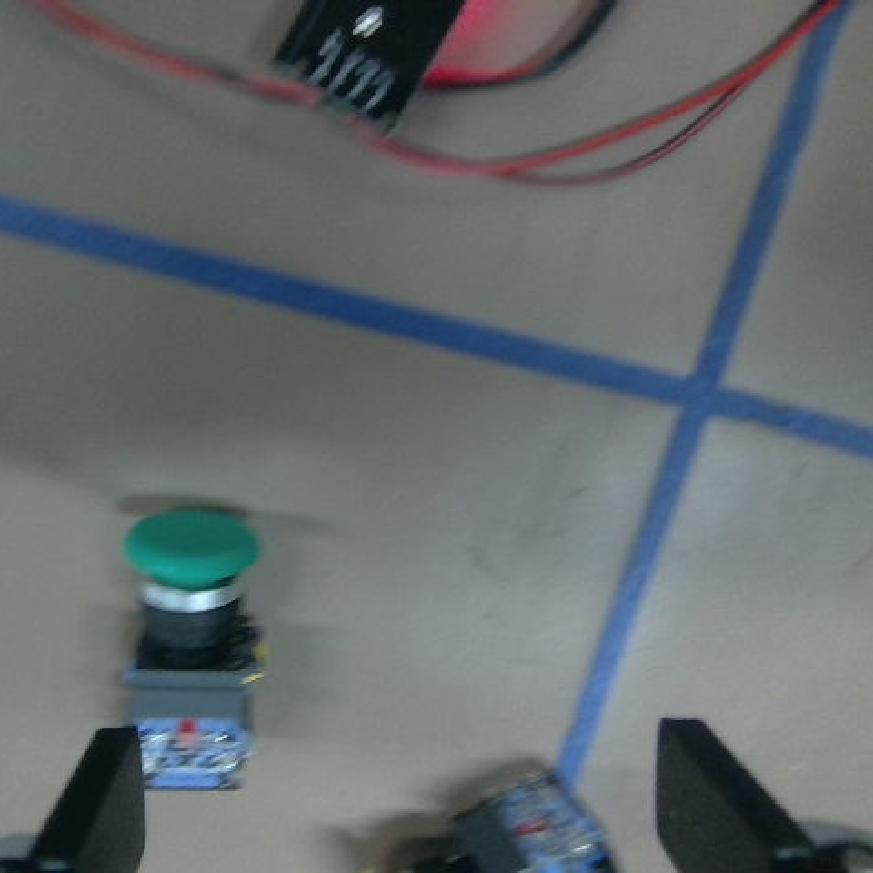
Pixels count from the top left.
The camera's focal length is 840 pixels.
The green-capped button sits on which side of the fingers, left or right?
left
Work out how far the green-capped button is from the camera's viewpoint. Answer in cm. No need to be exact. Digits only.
23
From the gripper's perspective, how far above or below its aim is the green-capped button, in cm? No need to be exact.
2 up
